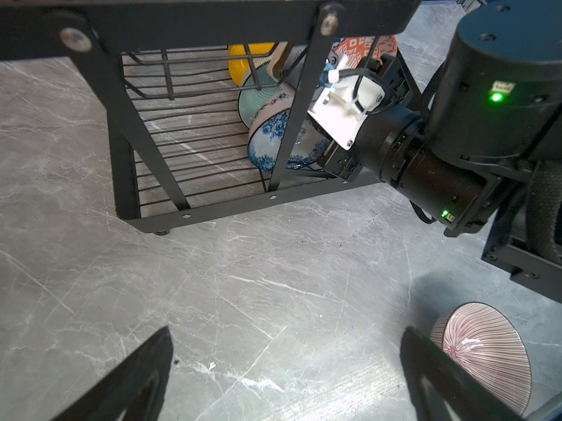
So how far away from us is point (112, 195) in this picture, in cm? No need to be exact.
roughly 30 cm

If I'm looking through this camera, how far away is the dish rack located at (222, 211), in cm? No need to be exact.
roughly 27 cm

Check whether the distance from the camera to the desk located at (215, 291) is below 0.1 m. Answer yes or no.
no

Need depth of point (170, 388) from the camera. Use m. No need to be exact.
roughly 0.26 m

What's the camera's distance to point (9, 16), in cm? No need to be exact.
roughly 7 cm

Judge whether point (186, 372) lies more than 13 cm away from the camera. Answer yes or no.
yes

